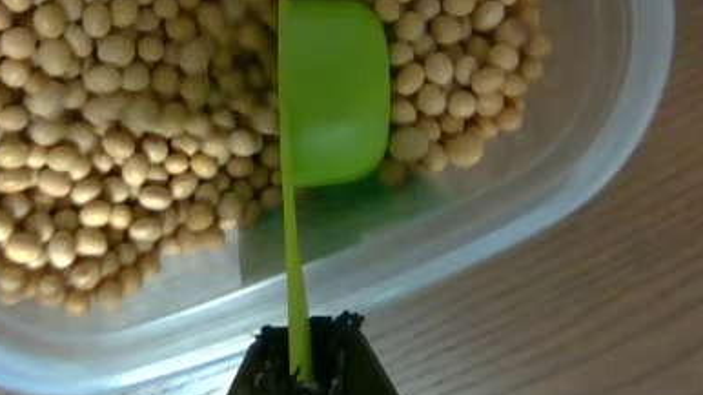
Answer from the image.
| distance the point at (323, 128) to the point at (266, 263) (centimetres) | 3 |
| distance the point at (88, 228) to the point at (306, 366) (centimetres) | 7 |
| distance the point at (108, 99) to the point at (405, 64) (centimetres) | 7 |
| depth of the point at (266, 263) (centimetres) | 13 |
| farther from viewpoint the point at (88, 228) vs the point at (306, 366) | point at (88, 228) |
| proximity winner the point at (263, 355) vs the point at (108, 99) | point at (263, 355) |
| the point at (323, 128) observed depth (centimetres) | 12 |
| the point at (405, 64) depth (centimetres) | 14 |
